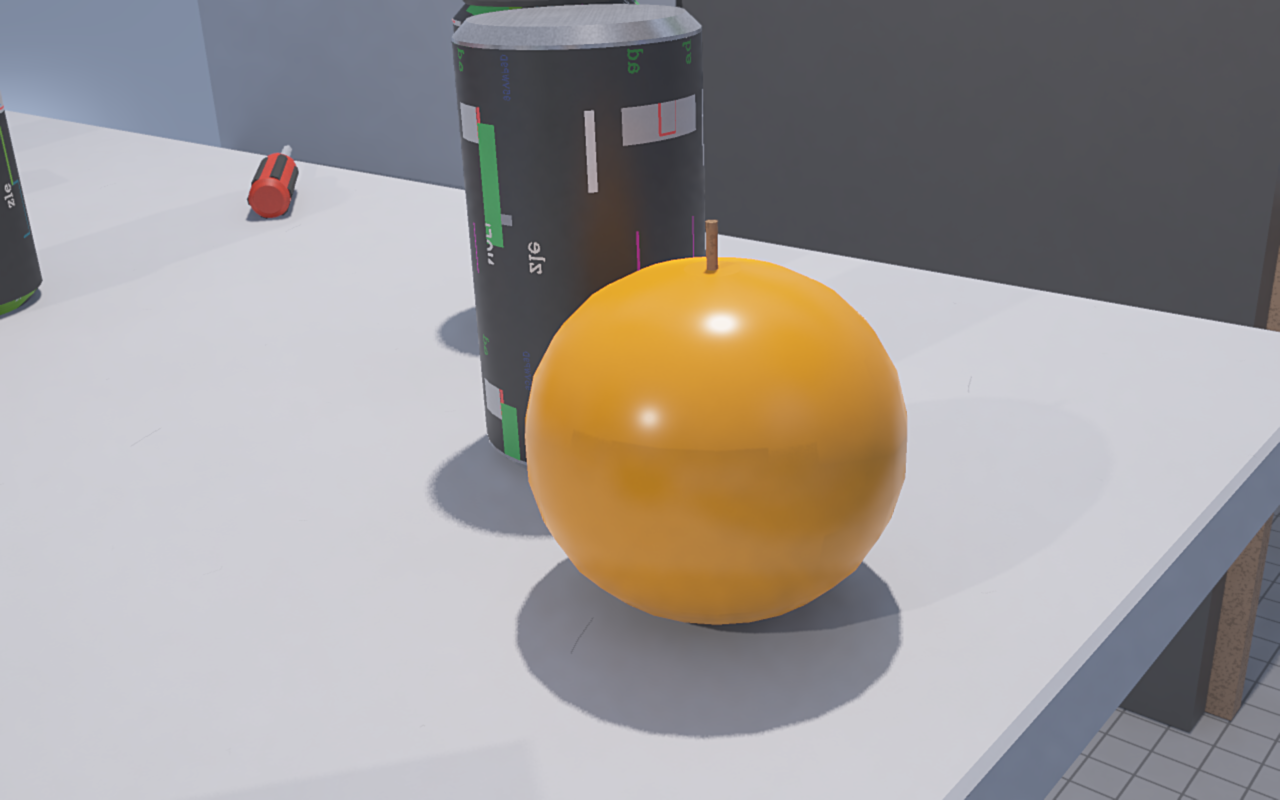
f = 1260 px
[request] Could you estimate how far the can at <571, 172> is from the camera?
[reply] About 31.5 cm.
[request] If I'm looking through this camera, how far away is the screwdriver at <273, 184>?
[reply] Maybe 64.3 cm.
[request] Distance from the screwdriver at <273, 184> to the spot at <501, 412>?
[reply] Best guess: 34.6 cm.
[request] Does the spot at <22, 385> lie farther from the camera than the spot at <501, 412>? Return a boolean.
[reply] True
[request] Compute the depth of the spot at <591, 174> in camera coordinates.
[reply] 31.5 cm.
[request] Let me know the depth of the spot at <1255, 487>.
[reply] The spot at <1255, 487> sits about 35.2 cm away.
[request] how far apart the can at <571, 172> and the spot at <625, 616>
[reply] They're about 11.1 cm apart.
